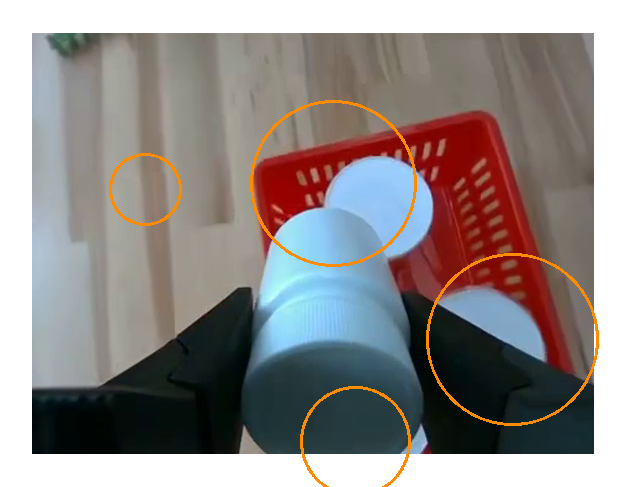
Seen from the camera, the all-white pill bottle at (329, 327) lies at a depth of 0.074m.
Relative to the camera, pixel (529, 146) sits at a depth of 0.232m.
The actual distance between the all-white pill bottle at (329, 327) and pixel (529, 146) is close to 0.211m.
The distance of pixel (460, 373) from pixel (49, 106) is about 0.329m.
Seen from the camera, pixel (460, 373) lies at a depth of 0.075m.
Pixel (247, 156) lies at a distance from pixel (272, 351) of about 0.200m.
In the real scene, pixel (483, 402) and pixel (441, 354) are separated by 0.014m, point to point.
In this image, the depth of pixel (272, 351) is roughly 0.073m.
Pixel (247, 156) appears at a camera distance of 0.255m.
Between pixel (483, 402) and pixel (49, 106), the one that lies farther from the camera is pixel (49, 106).
